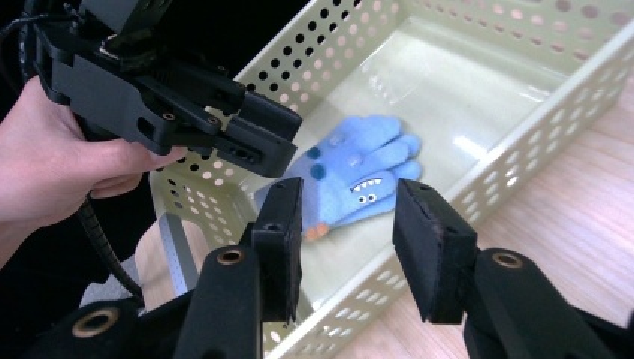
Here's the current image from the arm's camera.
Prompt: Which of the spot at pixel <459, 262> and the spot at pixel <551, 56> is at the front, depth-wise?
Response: The spot at pixel <459, 262>

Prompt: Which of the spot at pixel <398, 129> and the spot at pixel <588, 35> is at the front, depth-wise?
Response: The spot at pixel <588, 35>

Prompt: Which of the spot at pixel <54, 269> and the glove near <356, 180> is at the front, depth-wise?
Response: The glove near <356, 180>

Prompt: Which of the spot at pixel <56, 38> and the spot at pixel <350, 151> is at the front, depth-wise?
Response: The spot at pixel <56, 38>

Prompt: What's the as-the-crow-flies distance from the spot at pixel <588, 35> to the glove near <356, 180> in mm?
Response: 164 mm

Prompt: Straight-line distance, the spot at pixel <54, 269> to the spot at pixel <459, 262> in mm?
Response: 1391 mm

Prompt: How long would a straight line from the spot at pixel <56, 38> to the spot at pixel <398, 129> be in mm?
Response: 213 mm

